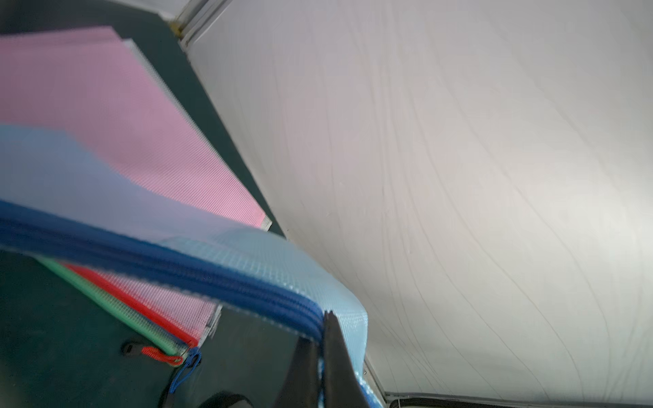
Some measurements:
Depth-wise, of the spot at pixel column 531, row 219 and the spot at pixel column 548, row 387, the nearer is the spot at pixel column 531, row 219.
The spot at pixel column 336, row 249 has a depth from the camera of 53.9 cm.
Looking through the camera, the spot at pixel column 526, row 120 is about 33.6 cm away.
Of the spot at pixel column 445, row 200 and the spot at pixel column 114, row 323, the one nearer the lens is the spot at pixel column 114, row 323.
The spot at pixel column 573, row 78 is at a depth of 30.4 cm.
